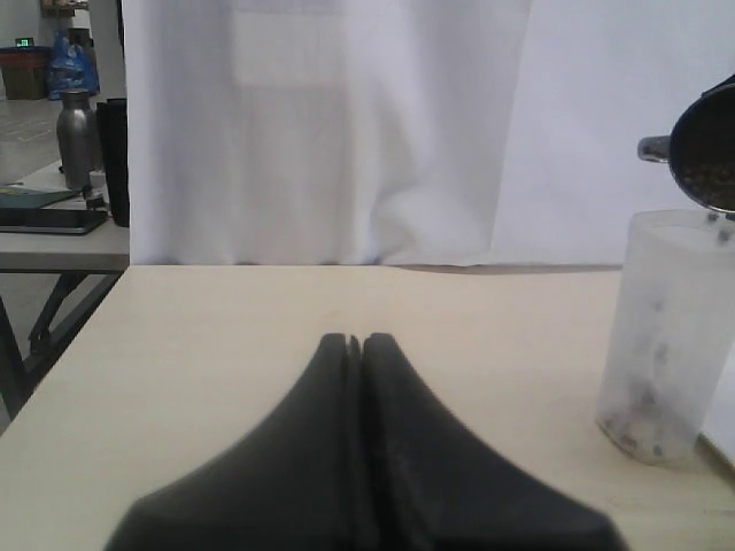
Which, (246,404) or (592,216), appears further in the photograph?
(592,216)

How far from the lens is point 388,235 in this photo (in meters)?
0.67

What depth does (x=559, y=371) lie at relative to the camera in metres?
0.49

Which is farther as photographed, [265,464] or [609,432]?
[609,432]

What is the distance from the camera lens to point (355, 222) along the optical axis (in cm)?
64.9

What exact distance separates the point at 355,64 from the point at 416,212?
177mm

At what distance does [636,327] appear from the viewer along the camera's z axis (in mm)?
367

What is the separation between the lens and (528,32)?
578 millimetres

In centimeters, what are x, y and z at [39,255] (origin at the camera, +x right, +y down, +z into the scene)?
(-38.9, 0.6, 68.1)

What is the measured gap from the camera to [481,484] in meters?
0.06

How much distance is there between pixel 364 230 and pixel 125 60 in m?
0.30

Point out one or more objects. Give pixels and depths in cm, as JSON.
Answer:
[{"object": "held steel mug", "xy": [706, 162], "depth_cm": 28.3}]

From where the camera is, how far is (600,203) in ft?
2.20

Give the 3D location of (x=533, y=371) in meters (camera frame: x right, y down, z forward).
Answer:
(0.145, 0.105, 0.491)

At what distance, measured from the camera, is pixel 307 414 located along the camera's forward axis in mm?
81

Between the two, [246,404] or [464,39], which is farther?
[464,39]

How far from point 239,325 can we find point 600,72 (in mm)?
456

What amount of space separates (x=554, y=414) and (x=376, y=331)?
0.584ft
